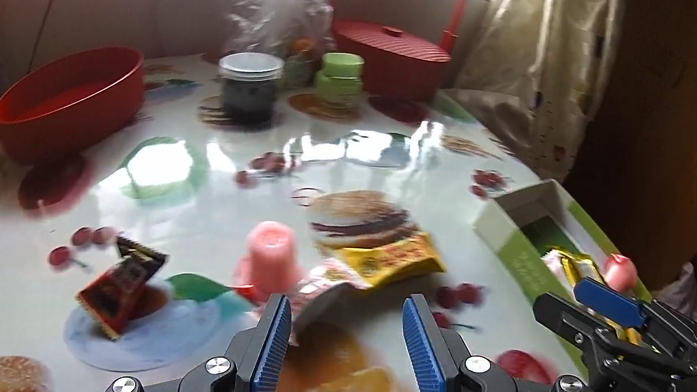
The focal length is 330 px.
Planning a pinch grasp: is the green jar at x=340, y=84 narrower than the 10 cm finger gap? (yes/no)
yes
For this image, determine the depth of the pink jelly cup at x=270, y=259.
That's 18.0 cm.
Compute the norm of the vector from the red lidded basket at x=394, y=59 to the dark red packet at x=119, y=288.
Close to 43.3 cm.
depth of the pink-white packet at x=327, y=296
19.5 cm from the camera.
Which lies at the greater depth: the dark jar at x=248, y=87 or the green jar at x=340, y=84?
The green jar, it's more distant.
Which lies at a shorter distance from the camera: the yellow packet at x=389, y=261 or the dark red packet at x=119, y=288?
The dark red packet is closest.
